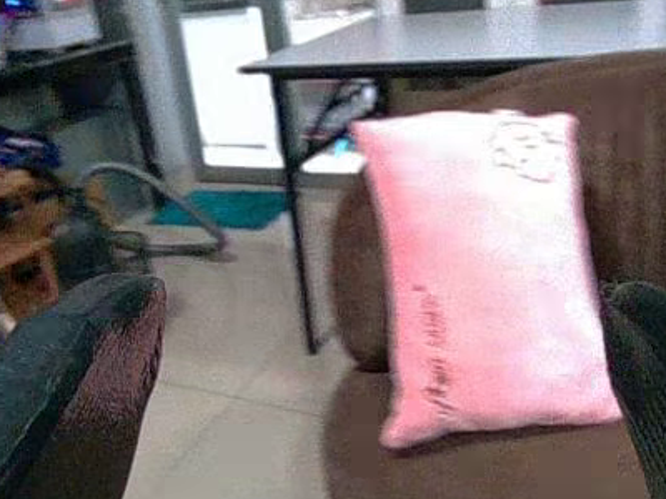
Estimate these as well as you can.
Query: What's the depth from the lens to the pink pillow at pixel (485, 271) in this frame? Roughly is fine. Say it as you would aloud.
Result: seventy-four centimetres
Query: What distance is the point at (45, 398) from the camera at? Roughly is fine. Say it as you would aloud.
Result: seven centimetres
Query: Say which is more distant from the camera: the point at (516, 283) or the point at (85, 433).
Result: the point at (516, 283)
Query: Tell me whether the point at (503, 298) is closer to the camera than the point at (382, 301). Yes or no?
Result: yes
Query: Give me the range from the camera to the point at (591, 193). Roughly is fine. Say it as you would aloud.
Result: ninety-two centimetres
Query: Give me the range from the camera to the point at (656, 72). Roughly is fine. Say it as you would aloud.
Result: ninety-one centimetres
